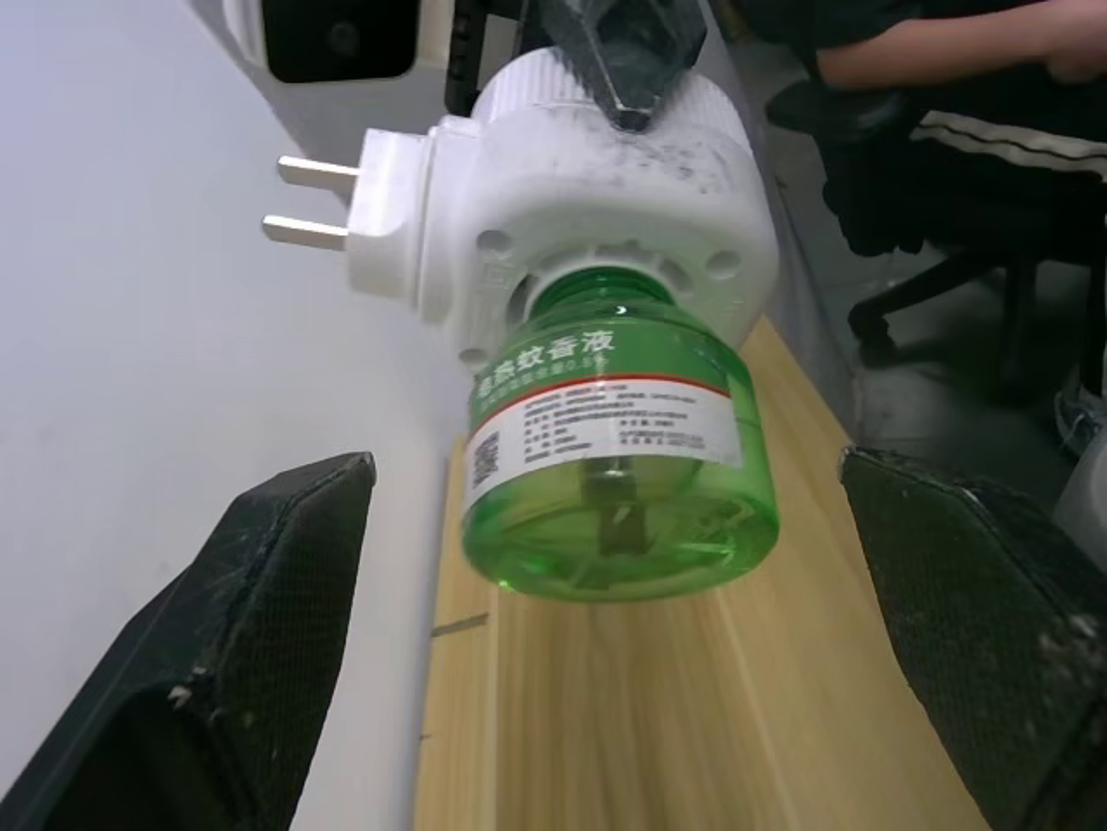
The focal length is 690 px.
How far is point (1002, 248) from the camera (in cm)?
91.5
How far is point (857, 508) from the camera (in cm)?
9.7
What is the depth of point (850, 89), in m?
0.823
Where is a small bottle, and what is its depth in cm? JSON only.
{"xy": [620, 483], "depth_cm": 8.1}
